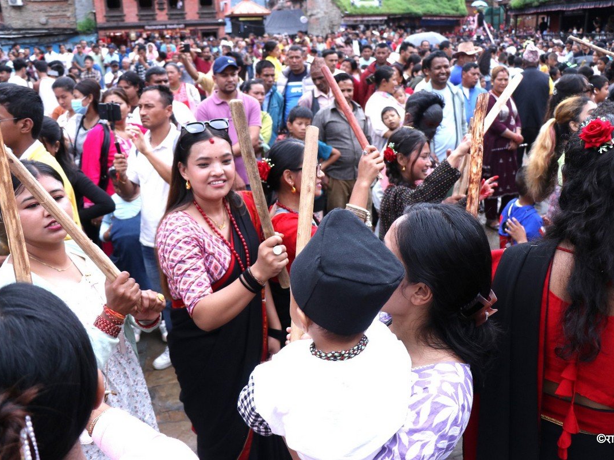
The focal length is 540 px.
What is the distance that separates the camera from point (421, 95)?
500cm

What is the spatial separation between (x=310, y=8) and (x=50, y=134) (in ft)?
142

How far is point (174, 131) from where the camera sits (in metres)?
4.08

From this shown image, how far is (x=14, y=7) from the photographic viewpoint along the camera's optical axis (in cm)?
3967

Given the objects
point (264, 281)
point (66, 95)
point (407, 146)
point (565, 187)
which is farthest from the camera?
point (66, 95)

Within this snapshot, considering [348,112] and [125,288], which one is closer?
[125,288]

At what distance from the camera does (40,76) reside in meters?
10.7

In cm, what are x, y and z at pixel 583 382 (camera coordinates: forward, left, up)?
(169, -88, -48)

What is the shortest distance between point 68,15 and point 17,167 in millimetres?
45879

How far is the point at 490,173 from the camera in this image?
240 inches

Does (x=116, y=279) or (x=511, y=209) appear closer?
(x=116, y=279)

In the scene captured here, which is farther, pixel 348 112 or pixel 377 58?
pixel 377 58

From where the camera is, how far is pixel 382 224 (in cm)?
349

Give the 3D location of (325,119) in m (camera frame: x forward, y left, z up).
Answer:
(5.37, -0.19, 1.10)

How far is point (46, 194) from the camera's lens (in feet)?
6.17

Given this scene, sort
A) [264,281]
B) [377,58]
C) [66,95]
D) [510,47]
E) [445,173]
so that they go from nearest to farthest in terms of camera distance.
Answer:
[264,281] → [445,173] → [66,95] → [377,58] → [510,47]

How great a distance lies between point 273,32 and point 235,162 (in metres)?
40.1

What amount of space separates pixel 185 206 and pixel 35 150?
1121 mm

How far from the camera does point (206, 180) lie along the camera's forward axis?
2.39 meters

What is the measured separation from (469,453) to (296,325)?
838 mm

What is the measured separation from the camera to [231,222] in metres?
2.52

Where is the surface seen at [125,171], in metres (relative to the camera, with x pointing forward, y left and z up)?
(4.08, 1.36, 0.44)

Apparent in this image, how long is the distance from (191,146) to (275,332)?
0.96 metres
